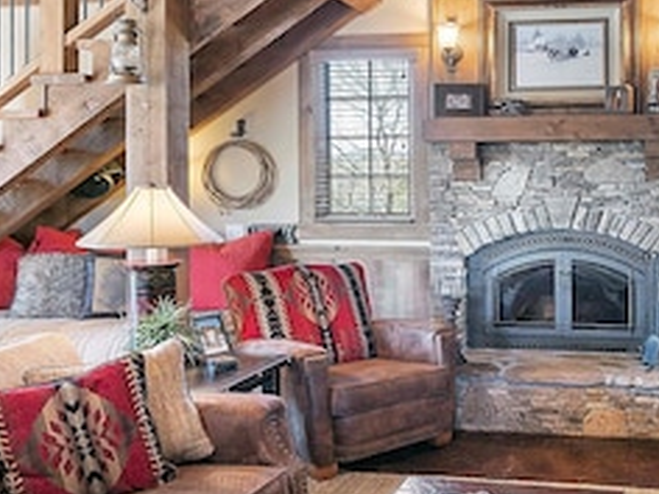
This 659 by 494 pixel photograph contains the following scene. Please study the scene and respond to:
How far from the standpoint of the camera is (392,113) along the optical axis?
264 inches

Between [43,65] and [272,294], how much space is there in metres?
1.99

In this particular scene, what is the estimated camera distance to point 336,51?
6.76 metres

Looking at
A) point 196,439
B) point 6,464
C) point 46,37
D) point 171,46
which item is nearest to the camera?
point 6,464

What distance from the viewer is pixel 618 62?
6153 mm

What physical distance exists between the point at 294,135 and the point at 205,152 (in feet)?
2.06

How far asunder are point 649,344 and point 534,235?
3.34 feet

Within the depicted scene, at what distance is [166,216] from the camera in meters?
4.04

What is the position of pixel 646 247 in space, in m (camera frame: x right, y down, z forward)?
(1.90, 0.00, 6.06)

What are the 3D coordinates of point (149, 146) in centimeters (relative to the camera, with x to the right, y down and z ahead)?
(-84, -47, 514)

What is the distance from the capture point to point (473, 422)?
5692 millimetres

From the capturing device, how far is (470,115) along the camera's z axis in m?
6.20

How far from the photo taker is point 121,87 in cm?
566

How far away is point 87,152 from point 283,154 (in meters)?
1.23

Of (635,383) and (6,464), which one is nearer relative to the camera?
(6,464)

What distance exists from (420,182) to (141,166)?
6.84 ft

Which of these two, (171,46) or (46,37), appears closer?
(171,46)

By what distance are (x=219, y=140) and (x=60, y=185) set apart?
113 centimetres

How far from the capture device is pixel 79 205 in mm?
7131

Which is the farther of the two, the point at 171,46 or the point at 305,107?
the point at 305,107

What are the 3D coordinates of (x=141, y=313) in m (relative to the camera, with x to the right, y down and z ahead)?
(-0.81, 0.30, 4.64)

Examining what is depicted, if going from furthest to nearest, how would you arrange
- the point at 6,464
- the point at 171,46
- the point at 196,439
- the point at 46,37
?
the point at 46,37 → the point at 171,46 → the point at 196,439 → the point at 6,464

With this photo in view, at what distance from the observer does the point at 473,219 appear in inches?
250
